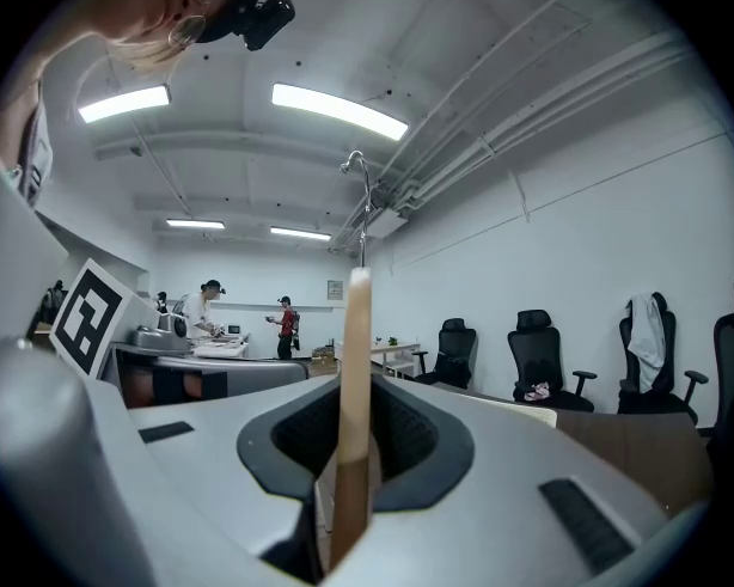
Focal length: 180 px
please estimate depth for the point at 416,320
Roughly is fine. 302 cm
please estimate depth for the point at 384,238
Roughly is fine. 412 cm
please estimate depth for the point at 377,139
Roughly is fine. 204 cm
